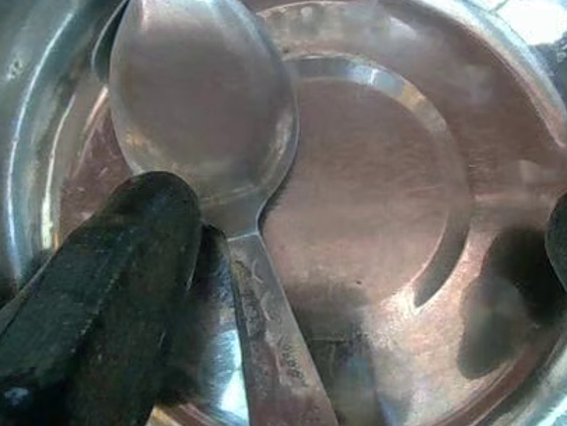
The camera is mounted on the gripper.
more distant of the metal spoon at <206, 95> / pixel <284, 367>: The metal spoon at <206, 95>
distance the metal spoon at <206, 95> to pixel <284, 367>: 6 centimetres
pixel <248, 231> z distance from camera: 12 centimetres
